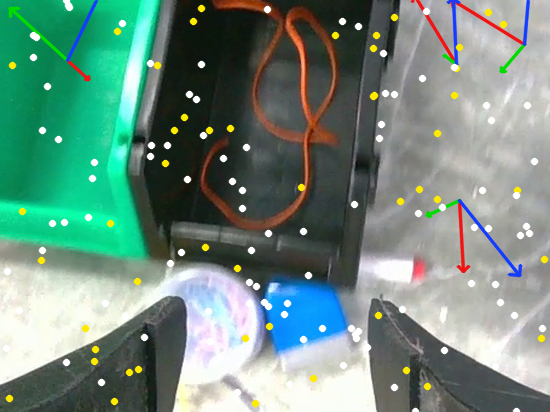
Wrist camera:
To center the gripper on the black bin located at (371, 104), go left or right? right
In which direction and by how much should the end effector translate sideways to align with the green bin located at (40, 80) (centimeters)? left: 17 centimetres
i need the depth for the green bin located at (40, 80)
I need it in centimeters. approximately 36 centimetres
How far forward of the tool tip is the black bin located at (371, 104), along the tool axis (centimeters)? approximately 13 centimetres
